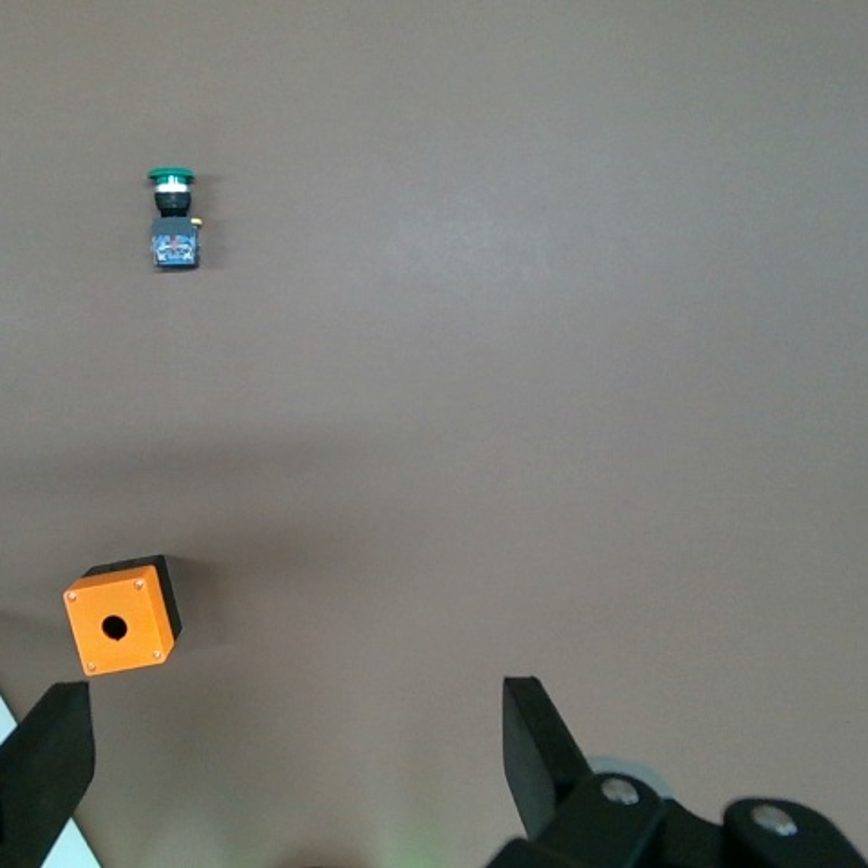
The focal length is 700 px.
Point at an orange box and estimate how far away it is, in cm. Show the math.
Position in the image: (120, 606)
Edges: (72, 628), (174, 604)
Span in pixels = √((174 - 72)² + (628 - 604)²) = 105 px
Real span ≈ 8.8 cm
Depth = focal length × real span / span in pixels = 700 × 8.8 / 105 = 58.7 cm
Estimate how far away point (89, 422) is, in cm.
63.5
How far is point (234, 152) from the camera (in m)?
0.59
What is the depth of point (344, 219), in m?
0.60
